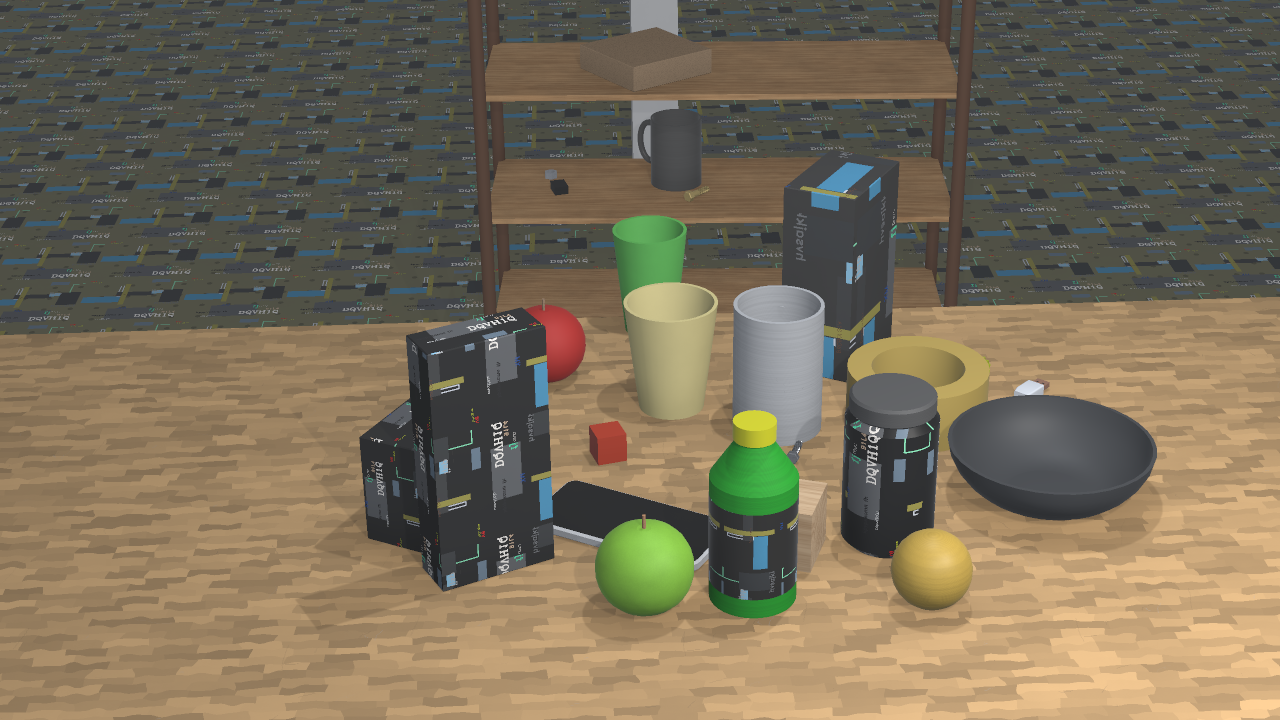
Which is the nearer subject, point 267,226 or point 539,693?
point 539,693

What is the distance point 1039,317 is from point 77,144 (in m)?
3.382

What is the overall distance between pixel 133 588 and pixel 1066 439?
0.723m

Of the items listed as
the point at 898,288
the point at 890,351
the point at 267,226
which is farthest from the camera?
the point at 267,226

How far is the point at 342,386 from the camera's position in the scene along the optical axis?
172.9 centimetres

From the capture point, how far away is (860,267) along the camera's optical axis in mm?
1690

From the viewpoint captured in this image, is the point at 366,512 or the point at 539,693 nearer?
the point at 539,693

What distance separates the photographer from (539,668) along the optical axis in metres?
1.354

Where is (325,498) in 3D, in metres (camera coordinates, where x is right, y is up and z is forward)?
(-0.244, -0.107, 1.560)

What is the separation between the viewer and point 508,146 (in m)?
4.678

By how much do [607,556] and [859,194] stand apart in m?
0.433

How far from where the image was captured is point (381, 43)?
5.391 m

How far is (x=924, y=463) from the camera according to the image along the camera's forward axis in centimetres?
143.7

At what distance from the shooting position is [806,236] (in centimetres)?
168.2

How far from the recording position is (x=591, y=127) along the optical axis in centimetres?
478.5

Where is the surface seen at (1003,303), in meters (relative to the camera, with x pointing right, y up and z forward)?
(0.699, 0.109, 3.875)

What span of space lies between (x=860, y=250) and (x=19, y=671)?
747mm
